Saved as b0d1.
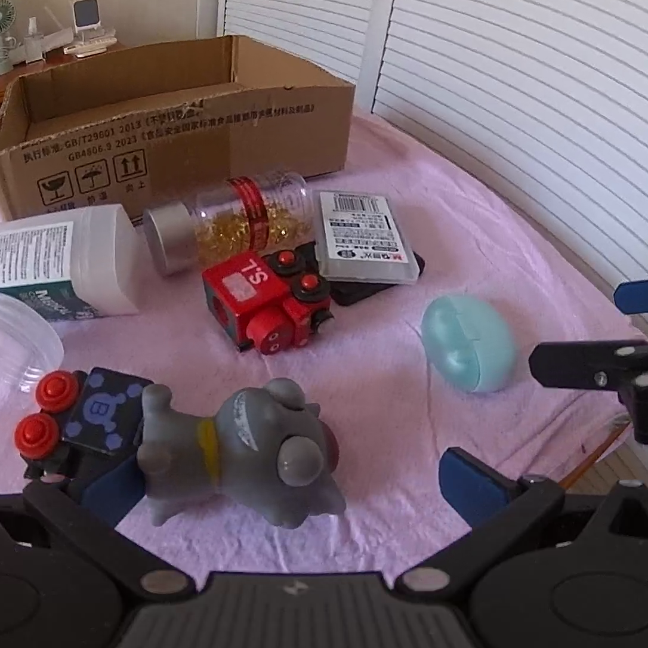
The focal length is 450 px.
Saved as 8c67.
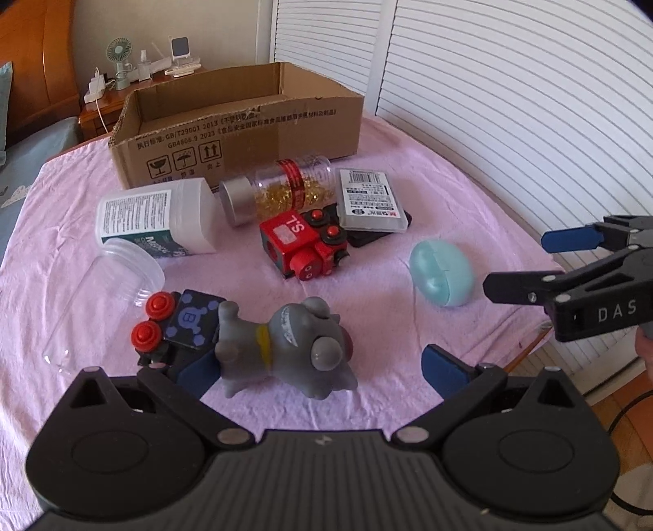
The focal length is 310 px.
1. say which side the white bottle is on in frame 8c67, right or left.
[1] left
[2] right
1
